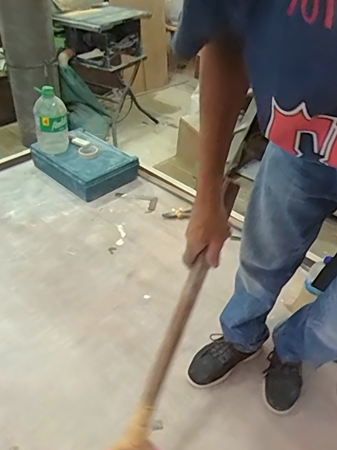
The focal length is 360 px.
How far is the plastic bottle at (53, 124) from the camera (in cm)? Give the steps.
Opposite edges: (46, 85), (56, 154)
Actual span ≈ 33.0 cm
Span in the image = √((56 - 46)² + (154 - 85)²) = 70 px
Depth = focal length · actual span / span in the image = 360 · 33.0 / 70 = 169.7 cm
